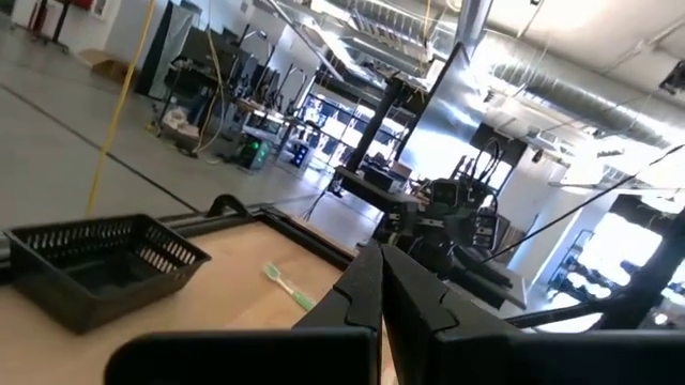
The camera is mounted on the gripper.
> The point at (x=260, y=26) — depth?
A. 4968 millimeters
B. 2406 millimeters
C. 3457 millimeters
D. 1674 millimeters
A.
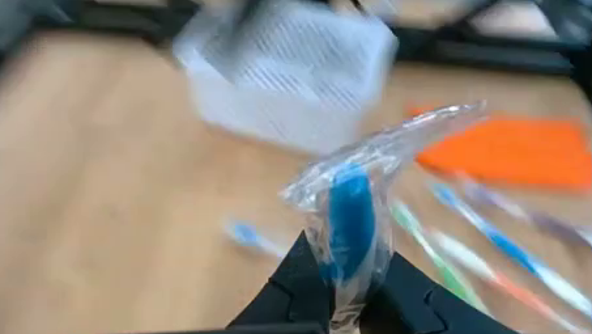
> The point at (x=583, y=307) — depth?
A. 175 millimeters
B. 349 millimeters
B.
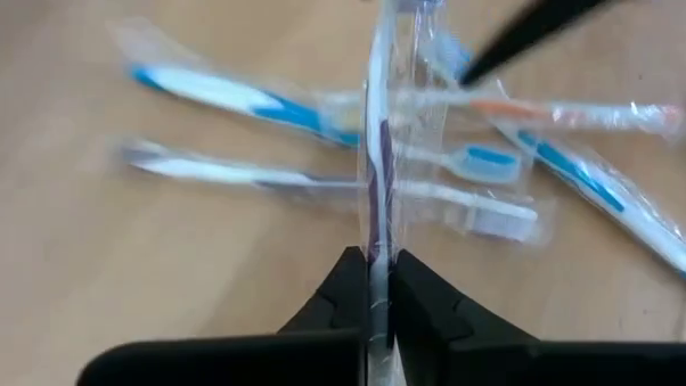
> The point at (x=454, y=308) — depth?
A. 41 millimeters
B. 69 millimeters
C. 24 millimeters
B.
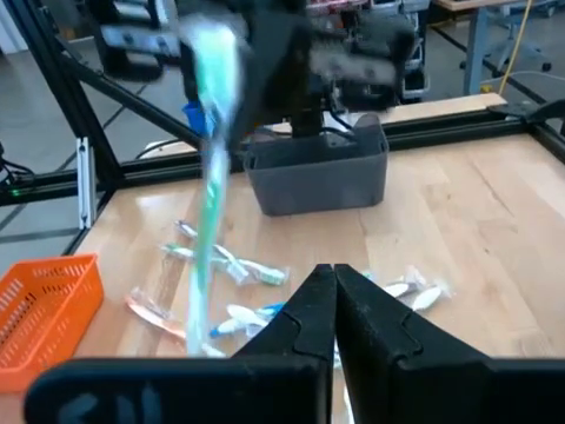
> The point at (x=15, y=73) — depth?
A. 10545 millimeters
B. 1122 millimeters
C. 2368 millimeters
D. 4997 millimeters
D.
